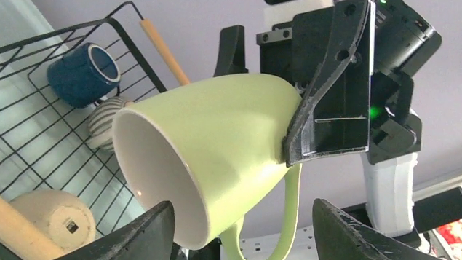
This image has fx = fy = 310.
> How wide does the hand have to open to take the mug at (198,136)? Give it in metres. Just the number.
0.107
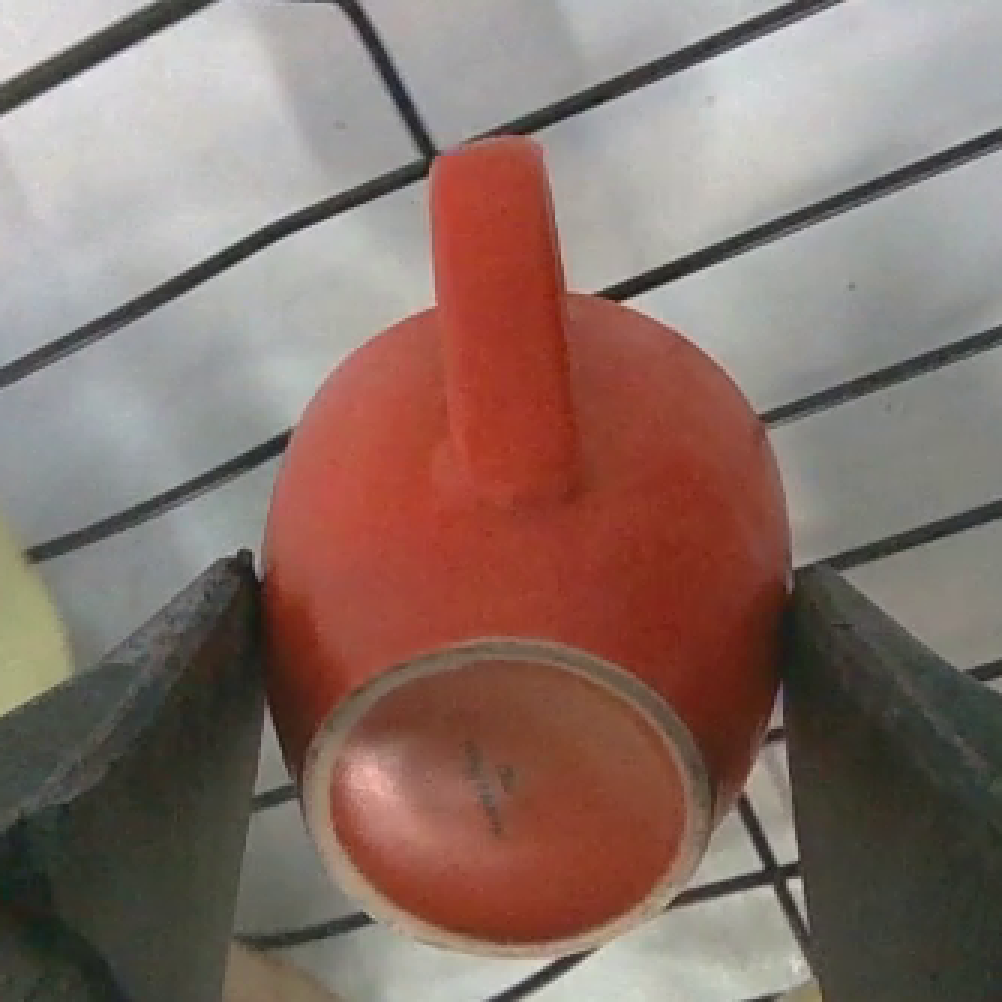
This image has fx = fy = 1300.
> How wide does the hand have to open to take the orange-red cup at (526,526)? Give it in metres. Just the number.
0.057
